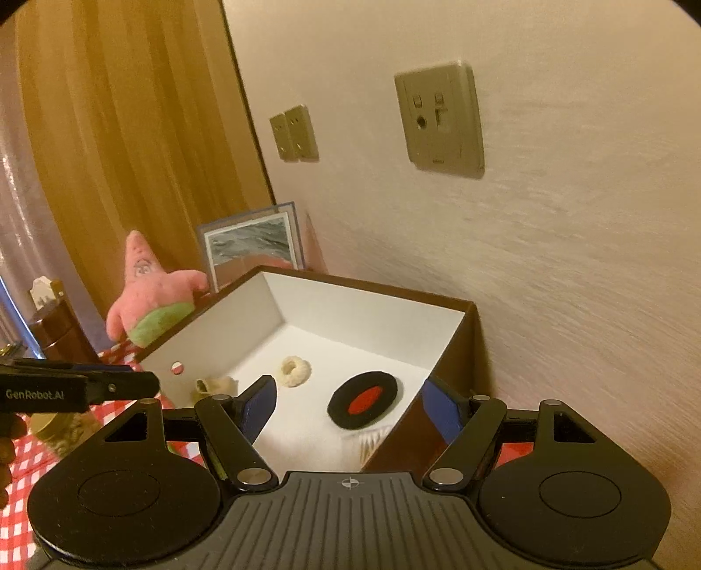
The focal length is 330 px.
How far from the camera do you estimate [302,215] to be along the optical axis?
61.8cm

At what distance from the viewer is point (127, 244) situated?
22.82 inches

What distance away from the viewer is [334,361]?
451 mm

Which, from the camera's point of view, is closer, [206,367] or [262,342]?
[206,367]

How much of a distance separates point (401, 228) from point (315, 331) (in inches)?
8.94

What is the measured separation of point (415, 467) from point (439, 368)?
97 millimetres

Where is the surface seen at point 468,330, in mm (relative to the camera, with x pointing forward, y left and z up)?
(295, -112, -26)

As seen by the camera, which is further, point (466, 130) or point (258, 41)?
point (258, 41)

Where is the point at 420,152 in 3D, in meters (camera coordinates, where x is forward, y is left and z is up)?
(0.264, -0.063, 0.132)

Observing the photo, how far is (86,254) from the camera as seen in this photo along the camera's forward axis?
54.8 cm

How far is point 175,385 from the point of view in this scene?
0.413 m

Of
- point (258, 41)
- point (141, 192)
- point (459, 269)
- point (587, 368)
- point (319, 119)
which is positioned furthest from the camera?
point (141, 192)

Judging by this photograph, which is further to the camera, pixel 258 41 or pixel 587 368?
pixel 258 41

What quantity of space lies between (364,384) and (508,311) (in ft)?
0.643

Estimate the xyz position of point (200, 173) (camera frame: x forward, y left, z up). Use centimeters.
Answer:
(62.7, 32.8, 28.3)

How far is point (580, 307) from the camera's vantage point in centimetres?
19.0

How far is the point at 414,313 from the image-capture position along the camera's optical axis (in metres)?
0.351

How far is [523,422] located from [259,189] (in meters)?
0.743

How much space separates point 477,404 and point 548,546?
0.208ft

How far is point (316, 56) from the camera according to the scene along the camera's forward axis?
0.320 metres

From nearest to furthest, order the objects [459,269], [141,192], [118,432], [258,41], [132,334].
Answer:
[118,432] < [459,269] < [258,41] < [132,334] < [141,192]

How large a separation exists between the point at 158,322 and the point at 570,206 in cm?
63.1

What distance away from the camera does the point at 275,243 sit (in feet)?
1.937
